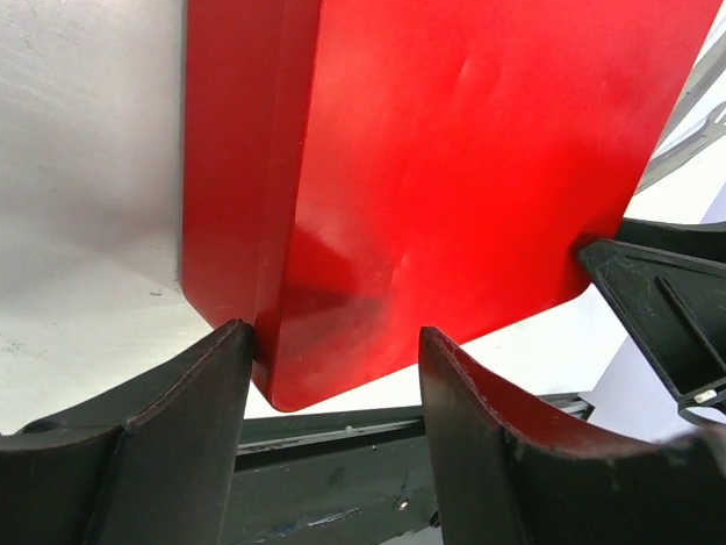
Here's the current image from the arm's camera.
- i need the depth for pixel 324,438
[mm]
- around 327 millimetres
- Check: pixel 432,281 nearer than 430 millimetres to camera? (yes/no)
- yes
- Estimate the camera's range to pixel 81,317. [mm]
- around 171 millimetres
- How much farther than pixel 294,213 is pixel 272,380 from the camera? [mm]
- around 24 millimetres
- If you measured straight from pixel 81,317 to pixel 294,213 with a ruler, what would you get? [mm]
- around 101 millimetres
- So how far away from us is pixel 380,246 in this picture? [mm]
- around 146 millimetres
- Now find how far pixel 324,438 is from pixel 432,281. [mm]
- around 193 millimetres
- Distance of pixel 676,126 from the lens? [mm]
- around 445 millimetres
